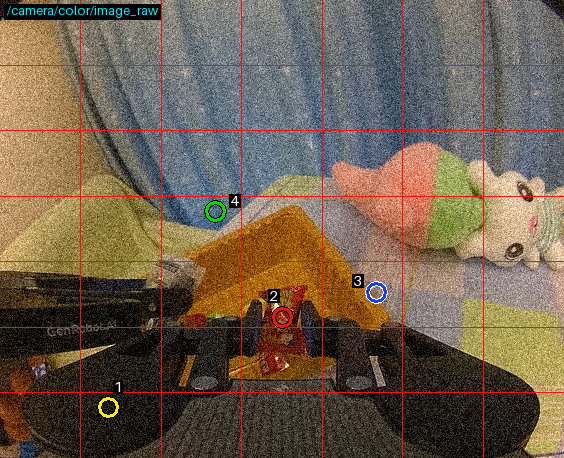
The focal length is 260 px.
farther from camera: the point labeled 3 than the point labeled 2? Yes.
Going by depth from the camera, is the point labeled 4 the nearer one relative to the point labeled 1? No.
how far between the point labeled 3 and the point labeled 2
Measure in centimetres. 20.3 centimeters or so.
